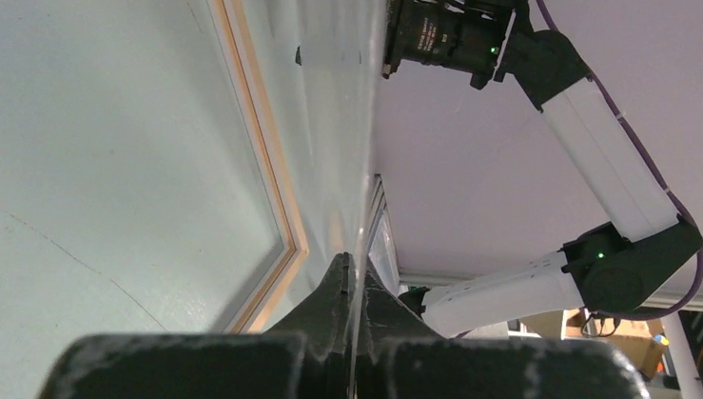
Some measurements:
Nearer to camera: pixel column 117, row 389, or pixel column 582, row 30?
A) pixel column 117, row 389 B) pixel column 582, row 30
A
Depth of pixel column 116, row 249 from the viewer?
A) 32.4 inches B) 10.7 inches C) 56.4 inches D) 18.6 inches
B
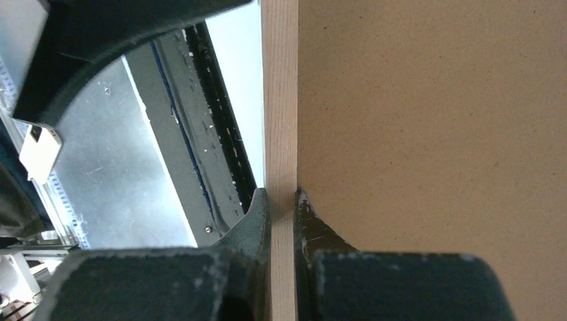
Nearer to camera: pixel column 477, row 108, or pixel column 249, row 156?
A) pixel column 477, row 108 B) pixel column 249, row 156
A
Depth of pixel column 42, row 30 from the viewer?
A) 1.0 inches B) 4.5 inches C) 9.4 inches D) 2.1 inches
B
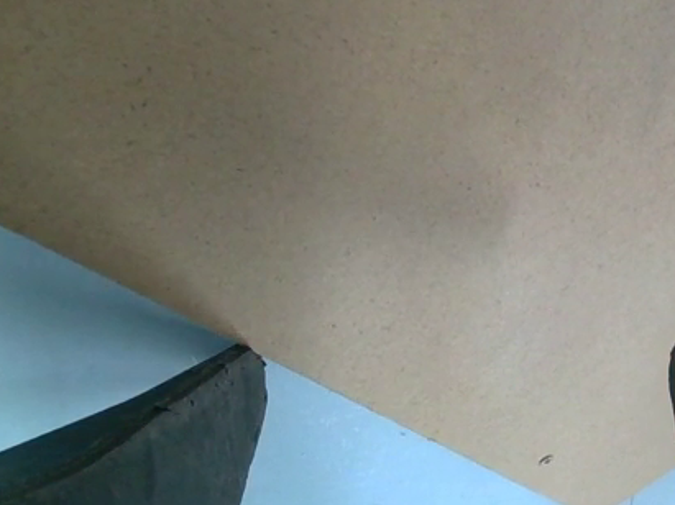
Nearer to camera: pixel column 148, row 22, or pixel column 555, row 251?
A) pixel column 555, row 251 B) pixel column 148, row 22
B
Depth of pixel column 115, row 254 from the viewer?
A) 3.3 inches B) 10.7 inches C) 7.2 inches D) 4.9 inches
D
